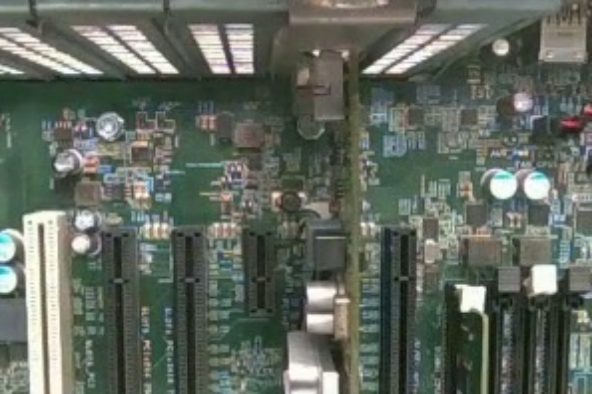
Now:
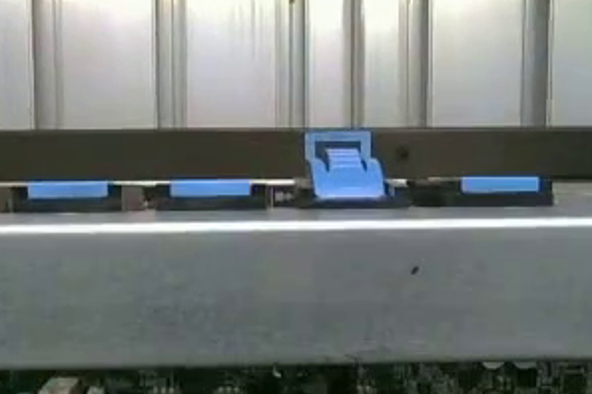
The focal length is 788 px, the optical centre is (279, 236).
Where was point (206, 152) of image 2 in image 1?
out of view
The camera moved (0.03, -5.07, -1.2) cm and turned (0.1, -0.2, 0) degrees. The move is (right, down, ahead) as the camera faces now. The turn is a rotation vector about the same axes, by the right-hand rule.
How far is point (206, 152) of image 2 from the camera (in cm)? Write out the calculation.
In image 1: out of view, so can't triangulate
Estimated depth ~ 24.2 cm
